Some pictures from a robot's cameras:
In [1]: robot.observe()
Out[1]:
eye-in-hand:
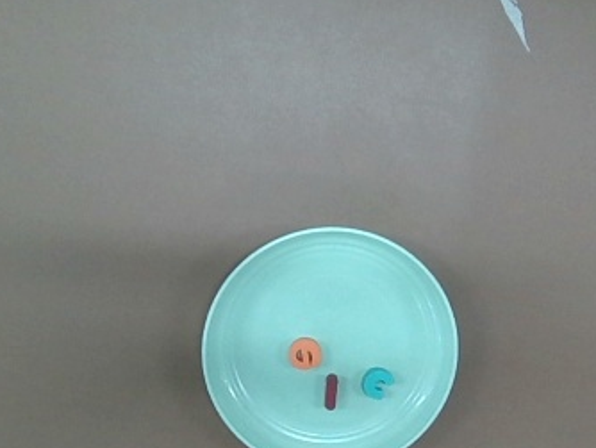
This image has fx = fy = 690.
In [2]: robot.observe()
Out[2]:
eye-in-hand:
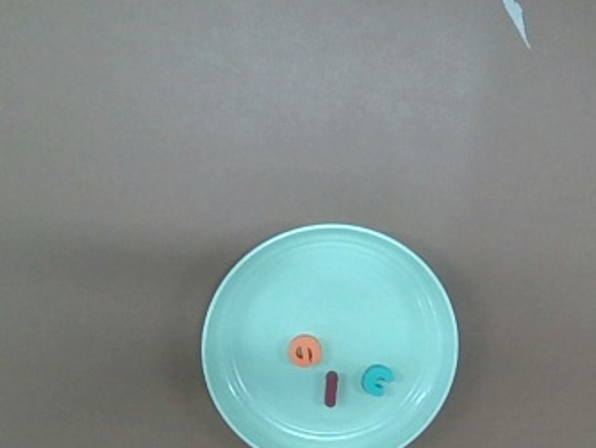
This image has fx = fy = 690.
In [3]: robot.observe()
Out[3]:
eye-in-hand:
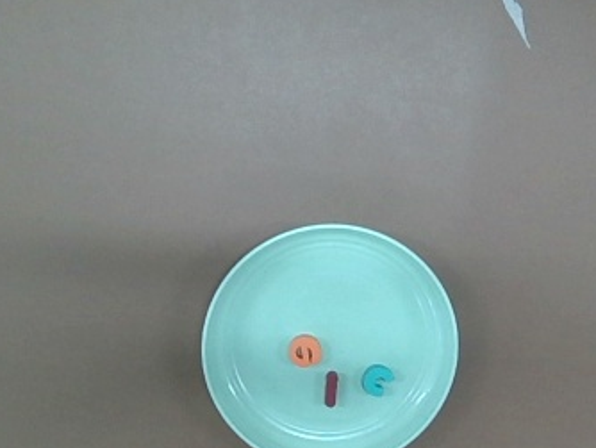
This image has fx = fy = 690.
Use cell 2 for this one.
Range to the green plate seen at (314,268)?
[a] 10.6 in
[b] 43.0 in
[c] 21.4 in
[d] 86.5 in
[c] 21.4 in
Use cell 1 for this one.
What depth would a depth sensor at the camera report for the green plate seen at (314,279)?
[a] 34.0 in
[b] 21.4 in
[b] 21.4 in
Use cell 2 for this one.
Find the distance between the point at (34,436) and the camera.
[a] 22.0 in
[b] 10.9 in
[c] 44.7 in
[a] 22.0 in
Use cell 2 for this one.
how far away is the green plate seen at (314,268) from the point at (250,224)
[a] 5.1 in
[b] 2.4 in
[b] 2.4 in
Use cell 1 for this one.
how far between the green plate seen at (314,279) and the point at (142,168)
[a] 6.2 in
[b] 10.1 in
[a] 6.2 in
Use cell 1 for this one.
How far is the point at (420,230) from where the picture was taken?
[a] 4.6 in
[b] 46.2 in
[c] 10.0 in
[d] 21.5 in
[d] 21.5 in
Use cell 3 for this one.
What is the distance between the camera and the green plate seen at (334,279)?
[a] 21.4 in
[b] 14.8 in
[a] 21.4 in
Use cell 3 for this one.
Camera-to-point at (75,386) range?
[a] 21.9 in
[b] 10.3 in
[a] 21.9 in
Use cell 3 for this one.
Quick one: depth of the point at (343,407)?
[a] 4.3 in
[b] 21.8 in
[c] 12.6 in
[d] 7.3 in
[b] 21.8 in
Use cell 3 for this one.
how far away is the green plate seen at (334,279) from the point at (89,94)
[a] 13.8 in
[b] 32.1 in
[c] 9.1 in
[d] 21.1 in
[c] 9.1 in
